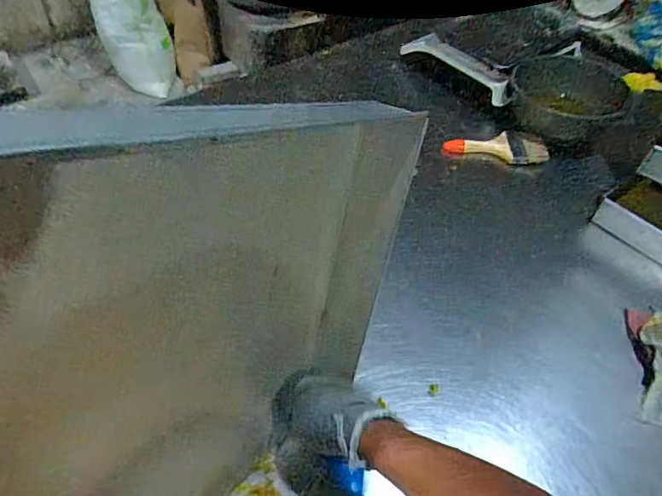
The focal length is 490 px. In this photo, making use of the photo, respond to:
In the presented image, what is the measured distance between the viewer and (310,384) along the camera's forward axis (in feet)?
1.934

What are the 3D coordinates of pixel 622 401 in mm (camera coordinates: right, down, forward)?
(420, 222, 707)

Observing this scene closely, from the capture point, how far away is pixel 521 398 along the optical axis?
2.313ft

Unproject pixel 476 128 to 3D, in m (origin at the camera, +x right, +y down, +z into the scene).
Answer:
(0.365, -0.301, 1.234)

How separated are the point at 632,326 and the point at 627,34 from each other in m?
1.393

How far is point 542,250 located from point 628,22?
1.308 meters

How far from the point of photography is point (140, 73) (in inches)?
100.01

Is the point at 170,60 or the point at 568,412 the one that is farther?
the point at 170,60

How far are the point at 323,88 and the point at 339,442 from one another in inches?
47.06

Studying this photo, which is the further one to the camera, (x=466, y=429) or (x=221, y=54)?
(x=221, y=54)

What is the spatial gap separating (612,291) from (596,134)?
1.084 feet

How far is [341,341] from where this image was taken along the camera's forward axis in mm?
596

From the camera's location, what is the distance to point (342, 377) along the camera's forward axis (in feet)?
1.965

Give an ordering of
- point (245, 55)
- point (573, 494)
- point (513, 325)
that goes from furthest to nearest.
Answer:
point (245, 55)
point (513, 325)
point (573, 494)

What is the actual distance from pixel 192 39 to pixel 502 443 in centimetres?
249.6

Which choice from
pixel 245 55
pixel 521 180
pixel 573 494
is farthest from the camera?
pixel 245 55

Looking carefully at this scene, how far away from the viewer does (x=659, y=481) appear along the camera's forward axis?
638 mm

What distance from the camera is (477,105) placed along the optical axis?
48.15 inches

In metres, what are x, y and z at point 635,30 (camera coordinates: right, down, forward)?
(1.051, -0.751, 1.691)

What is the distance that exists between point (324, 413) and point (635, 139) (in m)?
0.749

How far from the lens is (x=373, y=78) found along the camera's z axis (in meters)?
1.396

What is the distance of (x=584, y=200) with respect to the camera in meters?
0.939
